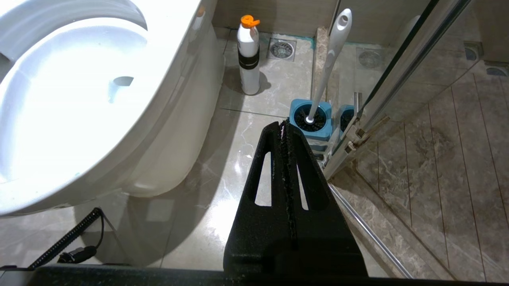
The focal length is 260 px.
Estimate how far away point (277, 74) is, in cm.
86.6
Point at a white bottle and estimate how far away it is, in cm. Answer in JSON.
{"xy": [248, 37], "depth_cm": 62.8}
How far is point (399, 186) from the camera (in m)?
0.68
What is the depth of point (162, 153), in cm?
56.9
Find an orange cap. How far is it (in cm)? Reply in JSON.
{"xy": [248, 21], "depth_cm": 59.8}
